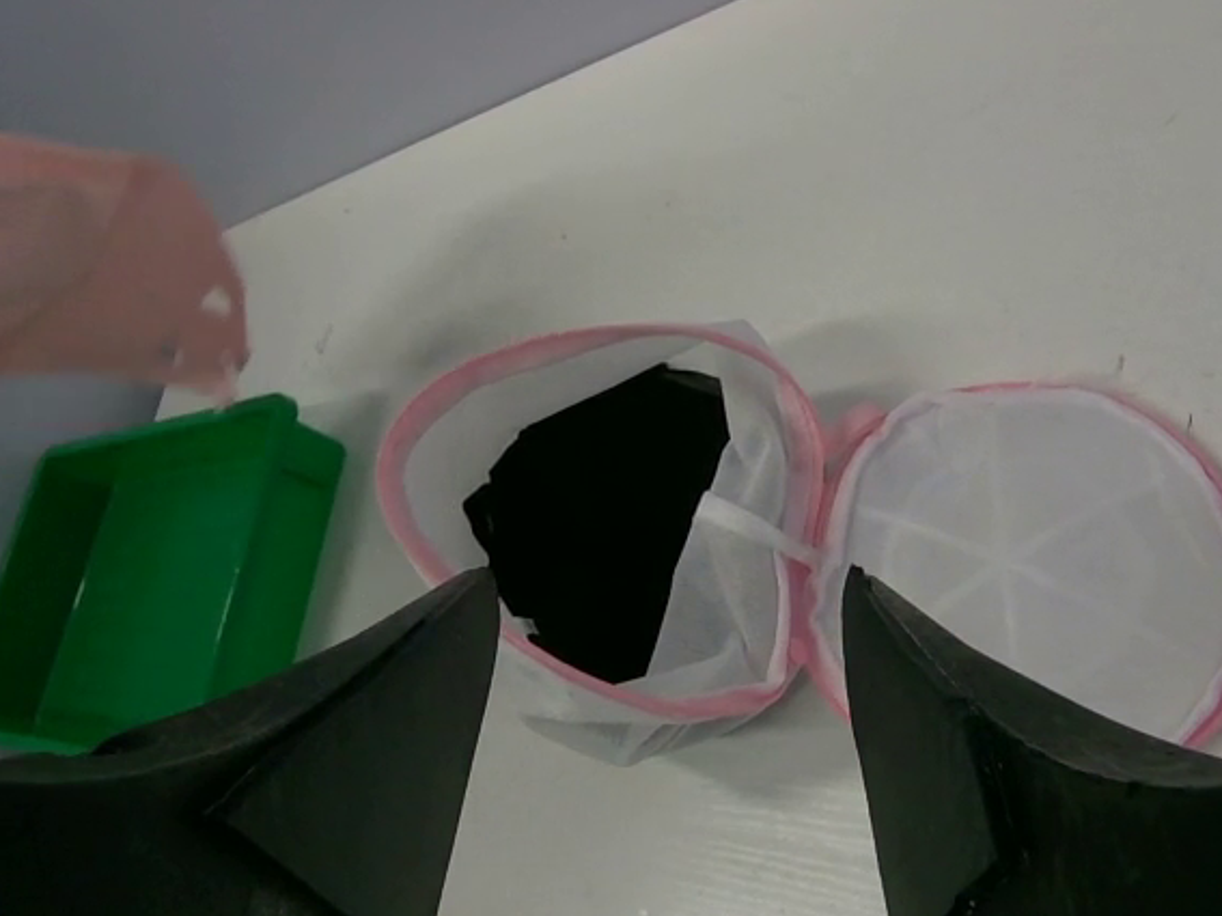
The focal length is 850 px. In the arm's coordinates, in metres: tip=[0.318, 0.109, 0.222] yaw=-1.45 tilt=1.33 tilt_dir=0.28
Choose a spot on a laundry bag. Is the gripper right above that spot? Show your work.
Laundry bag: pixel (1059, 524)
Going straight down, the gripper lands at: (997, 733)
Error right in the image ≈ 0.034 m
Error up in the image ≈ 0.075 m
Image right, in the arm's axes = (cos(yaw), sin(yaw)) = (cos(-1.45), sin(-1.45)) = (0.121, -0.993)
Image up, in the arm's axes = (-sin(yaw), cos(yaw)) = (0.993, 0.121)
Move = error right × image right + error up × image up = 0.034 × (0.121, -0.993) + 0.075 × (0.993, 0.121) = (0.079, -0.025) m
Goal = tip + move = (0.318, 0.109) + (0.079, -0.025) = (0.397, 0.084) m
Distance to move = √(0.079² + (-0.025)²) = 0.083 m
Lined up (within 0.02 m)? 0.083 ≥ 0.02, so no
